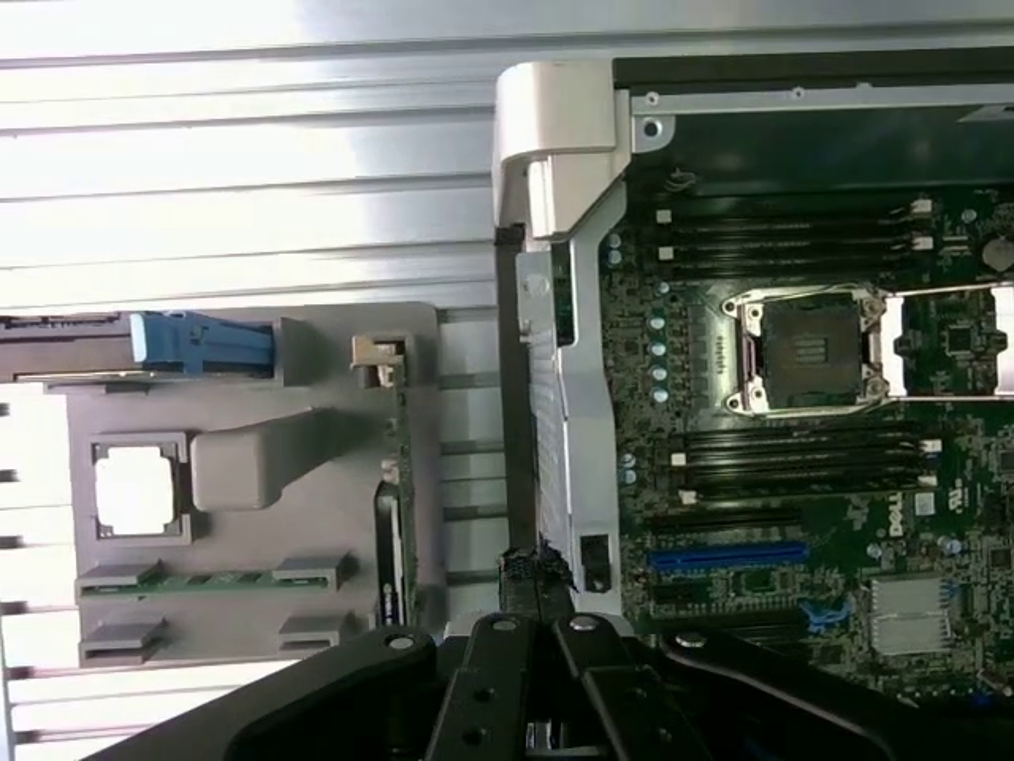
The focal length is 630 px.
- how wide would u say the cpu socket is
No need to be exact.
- Close to 8 centimeters.
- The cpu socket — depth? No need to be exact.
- About 36 centimeters.
